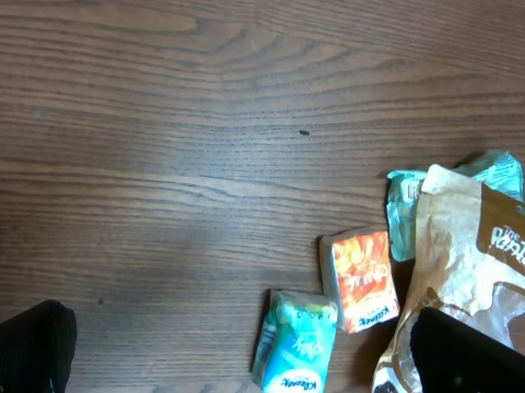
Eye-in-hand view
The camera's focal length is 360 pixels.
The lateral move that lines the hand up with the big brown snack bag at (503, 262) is 192 mm right.
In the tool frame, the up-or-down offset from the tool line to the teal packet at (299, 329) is 128 mm down.
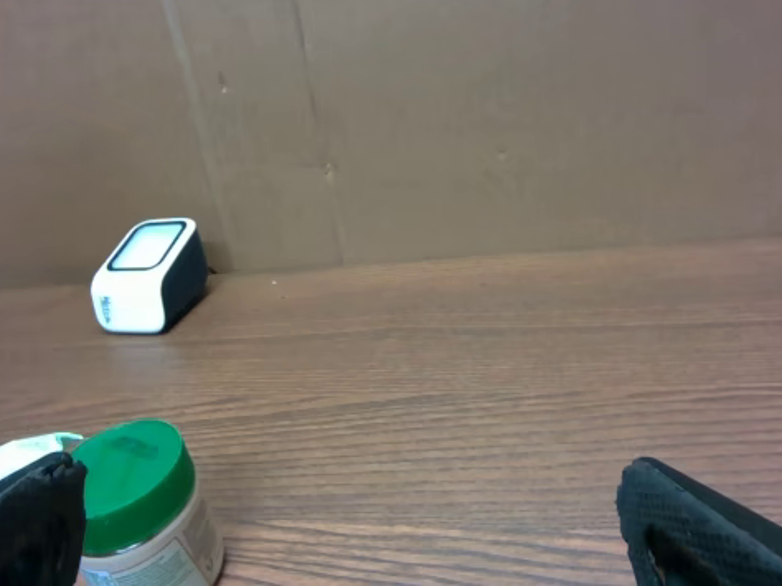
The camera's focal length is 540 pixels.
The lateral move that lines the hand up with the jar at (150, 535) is 99 mm left.
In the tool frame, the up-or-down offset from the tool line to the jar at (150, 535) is 134 mm down.
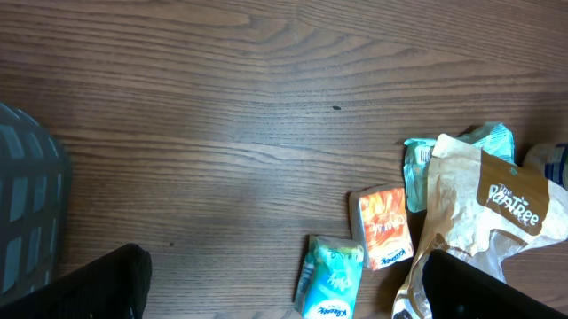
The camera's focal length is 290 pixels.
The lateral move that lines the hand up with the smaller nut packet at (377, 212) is 89 mm right.
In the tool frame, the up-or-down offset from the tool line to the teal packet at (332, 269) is 130 mm down.
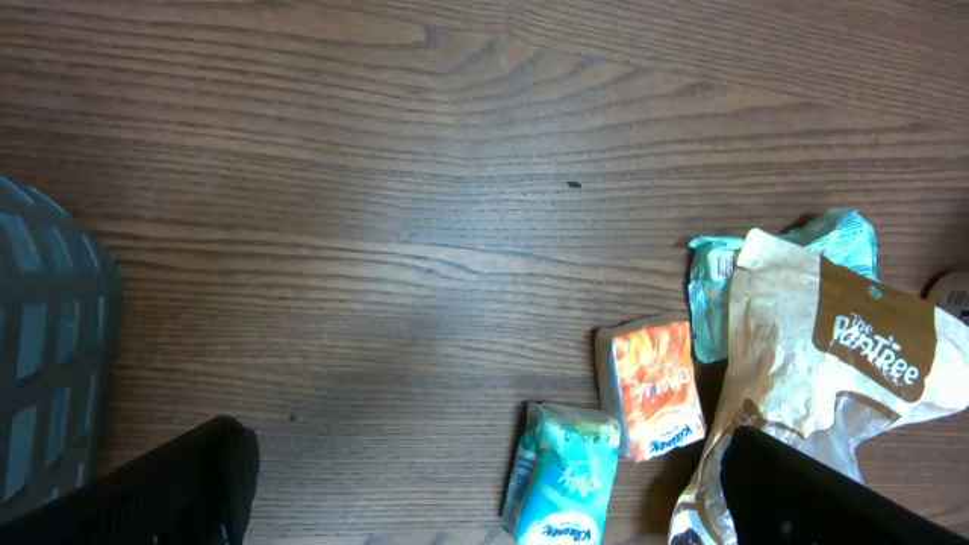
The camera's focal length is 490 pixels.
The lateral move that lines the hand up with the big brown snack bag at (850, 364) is 192 mm right.
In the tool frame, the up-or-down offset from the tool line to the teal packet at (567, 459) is 129 mm down.
